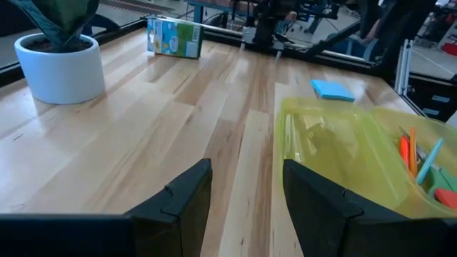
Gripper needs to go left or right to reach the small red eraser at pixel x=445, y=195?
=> right
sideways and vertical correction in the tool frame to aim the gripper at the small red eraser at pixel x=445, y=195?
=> right: 243 millimeters, then down: 109 millimeters
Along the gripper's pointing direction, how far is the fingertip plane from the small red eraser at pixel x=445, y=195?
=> around 132 millimeters
